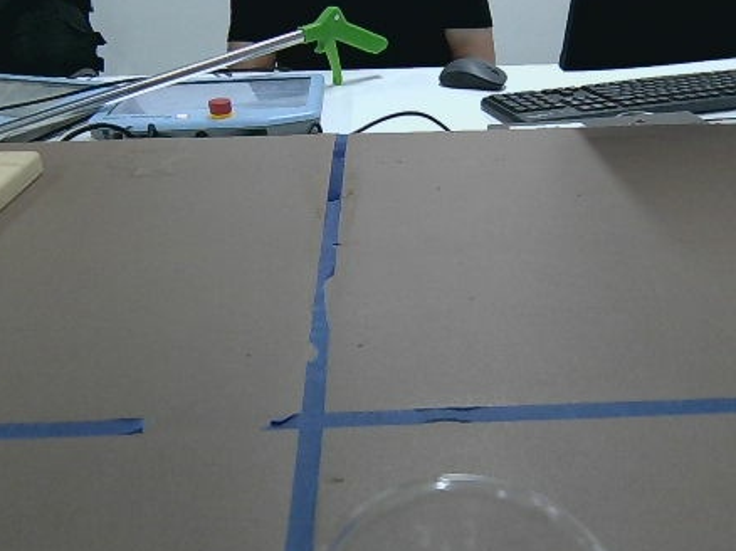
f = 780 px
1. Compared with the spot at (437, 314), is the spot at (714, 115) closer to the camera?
Nope.
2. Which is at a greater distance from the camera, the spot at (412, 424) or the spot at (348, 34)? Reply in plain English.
Between the spot at (412, 424) and the spot at (348, 34), the greater distance from the camera belongs to the spot at (348, 34).
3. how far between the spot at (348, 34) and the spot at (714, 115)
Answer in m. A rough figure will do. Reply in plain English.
A straight line from the spot at (348, 34) to the spot at (714, 115) would be 0.56 meters long.
